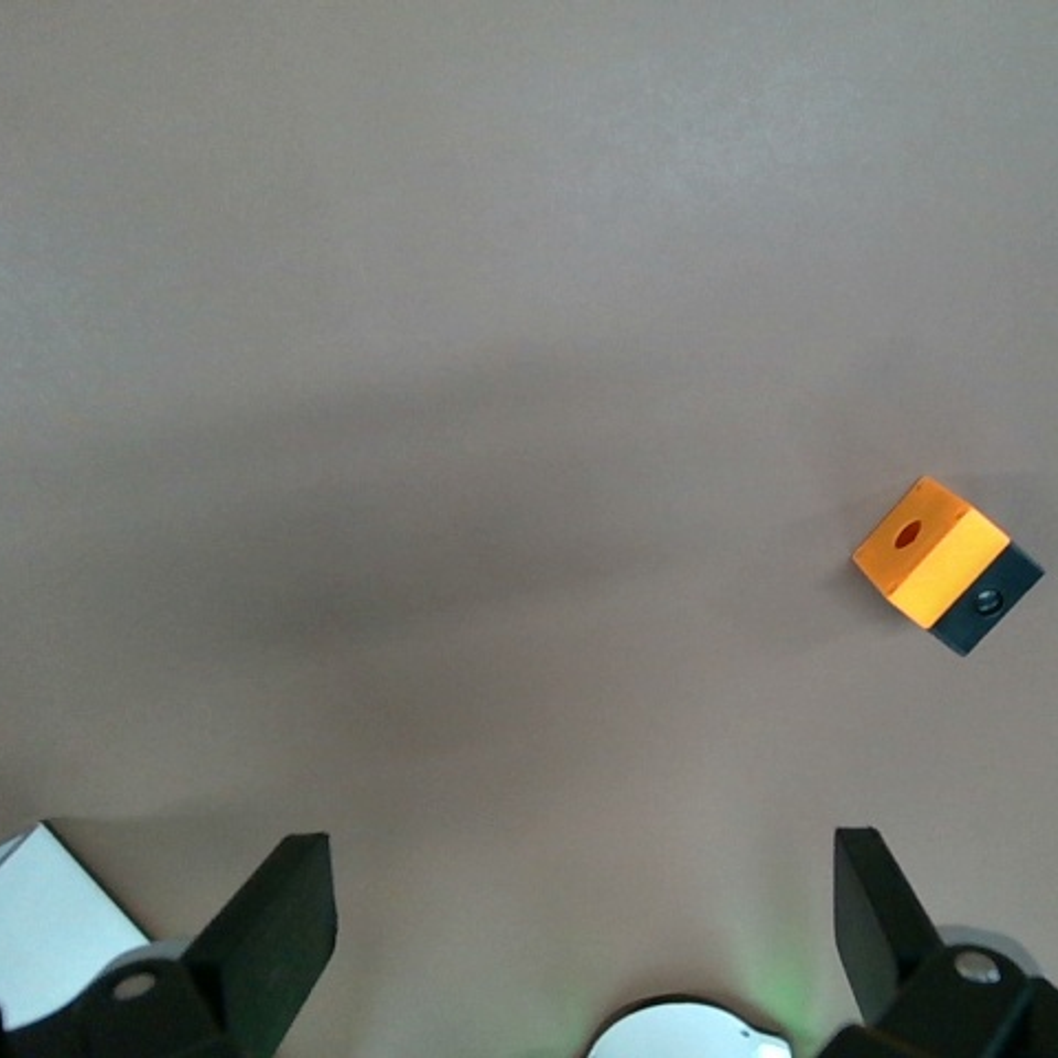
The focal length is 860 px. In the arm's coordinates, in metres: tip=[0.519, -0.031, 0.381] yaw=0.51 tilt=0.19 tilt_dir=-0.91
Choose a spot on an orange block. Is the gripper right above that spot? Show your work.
Orange block: at (935, 541)
Spot straight below the gripper: (597, 441)
Gap right in the picture ~ 0.195 m
Gap up in the picture ~ -0.051 m
Picture right, in the arm's axes = (cos(yaw), sin(yaw)) = (cos(0.51), sin(0.51)) = (0.873, 0.488)
Picture up, in the arm's axes = (-sin(yaw), cos(yaw)) = (-0.488, 0.873)
Move = gap right * picture right + gap up * picture up = 0.195 * (0.873, 0.488) + (-0.051) * (-0.488, 0.873) = (0.195, 0.051) m
Goal = tip + move = (0.519, -0.031) + (0.195, 0.051) = (0.714, 0.020) m
Length of the move = sqrt(0.195**2 + 0.051**2) = 0.202 m
Lined up (within 0.02 m)? 0.202 >= 0.02, so no
